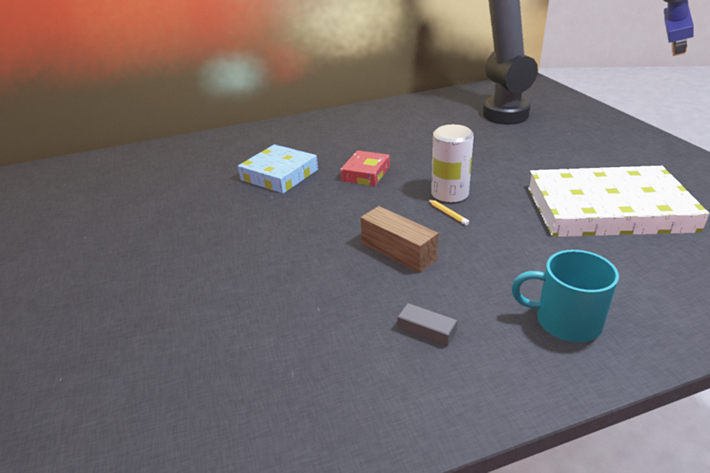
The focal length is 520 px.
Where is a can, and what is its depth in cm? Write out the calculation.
Location: (451, 162)
Edge pixels: (451, 202), (453, 125)
Span in pixels = sqrt((453 - 451)^2 + (202 - 125)^2) = 77 px
Physical span ≈ 13.2 cm
Distance = focal length * physical span / span in pixels = 520 * 13.2 / 77 = 89.1 cm
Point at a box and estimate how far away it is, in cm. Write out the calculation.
Location: (365, 168)
Edge pixels: (343, 165), (386, 171)
Span in pixels = sqrt((386 - 343)^2 + (171 - 165)^2) = 43 px
Physical span ≈ 8.2 cm
Distance = focal length * physical span / span in pixels = 520 * 8.2 / 43 = 99.2 cm
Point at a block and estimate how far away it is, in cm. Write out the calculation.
Location: (399, 239)
Edge pixels: (361, 219), (436, 257)
Span in pixels = sqrt((436 - 361)^2 + (257 - 219)^2) = 84 px
Physical span ≈ 12.8 cm
Distance = focal length * physical span / span in pixels = 520 * 12.8 / 84 = 79.2 cm
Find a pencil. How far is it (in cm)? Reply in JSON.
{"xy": [450, 212], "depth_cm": 86.7}
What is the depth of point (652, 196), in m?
0.82
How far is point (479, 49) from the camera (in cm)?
136.4
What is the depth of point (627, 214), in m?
0.79
